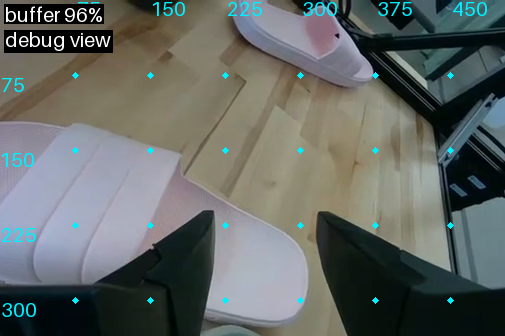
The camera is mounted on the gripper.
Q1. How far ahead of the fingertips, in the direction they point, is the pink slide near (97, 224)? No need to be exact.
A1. Approximately 4 cm.

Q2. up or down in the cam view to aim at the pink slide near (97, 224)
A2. Head down to aim at the pink slide near (97, 224).

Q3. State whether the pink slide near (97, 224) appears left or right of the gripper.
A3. I'm going with left.

